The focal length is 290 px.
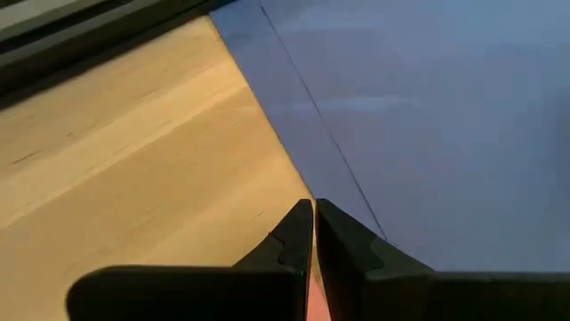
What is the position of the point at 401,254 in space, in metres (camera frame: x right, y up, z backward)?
(0.025, -0.020, -0.064)

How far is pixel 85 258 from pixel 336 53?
0.166 metres

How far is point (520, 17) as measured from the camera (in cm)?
19.9

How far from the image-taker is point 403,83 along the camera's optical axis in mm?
171

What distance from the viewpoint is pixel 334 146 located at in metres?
0.153

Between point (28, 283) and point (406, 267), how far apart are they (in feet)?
0.482

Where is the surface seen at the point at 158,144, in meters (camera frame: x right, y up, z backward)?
(-0.064, 0.009, -0.143)

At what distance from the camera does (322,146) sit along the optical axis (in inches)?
6.00

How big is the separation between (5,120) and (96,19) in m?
0.066

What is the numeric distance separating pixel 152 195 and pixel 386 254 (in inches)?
4.39

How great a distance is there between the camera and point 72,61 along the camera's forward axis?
147 millimetres

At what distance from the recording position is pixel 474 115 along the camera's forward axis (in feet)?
0.559

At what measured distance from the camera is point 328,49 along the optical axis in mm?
172

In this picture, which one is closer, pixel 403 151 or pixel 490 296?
pixel 490 296

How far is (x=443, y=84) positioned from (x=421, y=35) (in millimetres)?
37

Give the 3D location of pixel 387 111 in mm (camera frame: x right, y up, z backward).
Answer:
(57, 30, -164)

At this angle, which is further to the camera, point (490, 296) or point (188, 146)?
point (188, 146)

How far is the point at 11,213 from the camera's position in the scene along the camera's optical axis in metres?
0.126

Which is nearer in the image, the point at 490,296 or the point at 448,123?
the point at 490,296

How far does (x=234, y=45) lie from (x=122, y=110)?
7.0cm

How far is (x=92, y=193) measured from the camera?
5.21 inches
